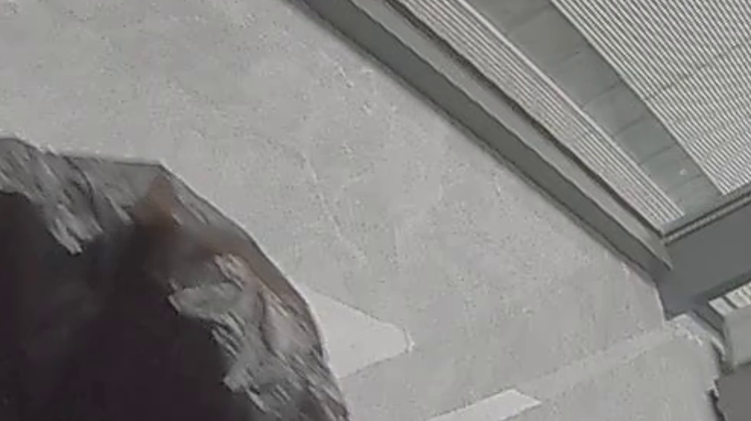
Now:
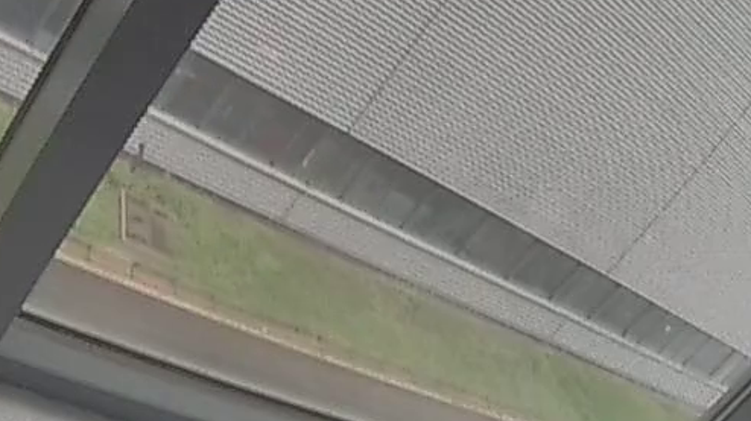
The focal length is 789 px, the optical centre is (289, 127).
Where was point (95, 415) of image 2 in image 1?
out of view
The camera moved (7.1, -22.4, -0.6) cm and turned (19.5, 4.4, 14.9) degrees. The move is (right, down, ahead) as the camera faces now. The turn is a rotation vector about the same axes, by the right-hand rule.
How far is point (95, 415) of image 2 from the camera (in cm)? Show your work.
In image 1: out of view, so can't triangulate
Estimated depth ~ 90.7 cm
